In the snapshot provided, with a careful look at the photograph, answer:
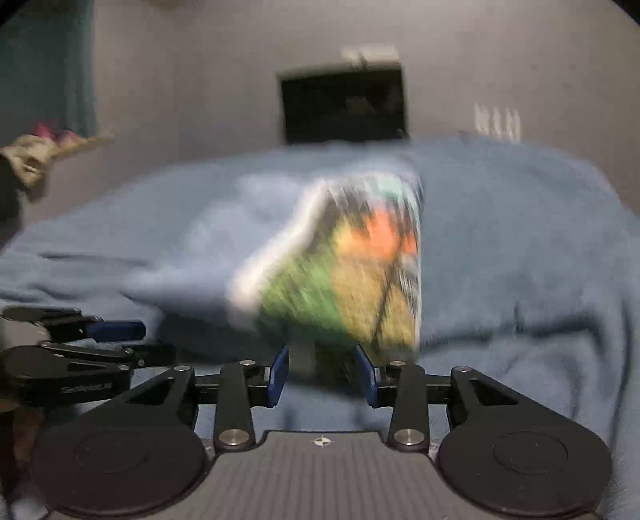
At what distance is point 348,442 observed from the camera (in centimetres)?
5.8

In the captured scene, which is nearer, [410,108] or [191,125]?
[410,108]

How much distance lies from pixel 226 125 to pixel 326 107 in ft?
2.639

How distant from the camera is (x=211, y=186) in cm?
63.0

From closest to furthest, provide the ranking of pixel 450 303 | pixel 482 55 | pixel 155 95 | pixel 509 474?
pixel 509 474 → pixel 450 303 → pixel 482 55 → pixel 155 95

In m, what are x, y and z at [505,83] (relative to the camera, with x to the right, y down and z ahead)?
(1.054, -1.126, 1.182)

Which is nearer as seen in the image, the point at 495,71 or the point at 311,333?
the point at 311,333

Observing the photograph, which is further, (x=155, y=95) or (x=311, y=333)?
(x=155, y=95)

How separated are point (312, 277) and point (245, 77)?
210.5cm

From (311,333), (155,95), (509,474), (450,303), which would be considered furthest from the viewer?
(155,95)

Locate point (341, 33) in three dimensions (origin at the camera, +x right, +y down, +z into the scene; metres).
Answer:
(0.127, -1.515, 1.373)

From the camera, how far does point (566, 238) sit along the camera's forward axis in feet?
0.943

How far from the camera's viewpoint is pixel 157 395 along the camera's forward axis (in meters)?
0.074

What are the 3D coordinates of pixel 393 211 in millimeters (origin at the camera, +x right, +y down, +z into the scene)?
(64, -60, 251)

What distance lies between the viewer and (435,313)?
0.230m

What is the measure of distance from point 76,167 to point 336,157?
188.7 centimetres

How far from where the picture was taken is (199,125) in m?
1.955

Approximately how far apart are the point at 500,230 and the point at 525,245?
43 millimetres

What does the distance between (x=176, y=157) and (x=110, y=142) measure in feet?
2.088

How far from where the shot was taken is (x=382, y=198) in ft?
0.865

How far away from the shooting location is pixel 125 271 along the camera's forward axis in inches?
12.86

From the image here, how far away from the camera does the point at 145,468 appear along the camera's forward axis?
42 mm

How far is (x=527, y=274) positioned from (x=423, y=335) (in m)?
0.142
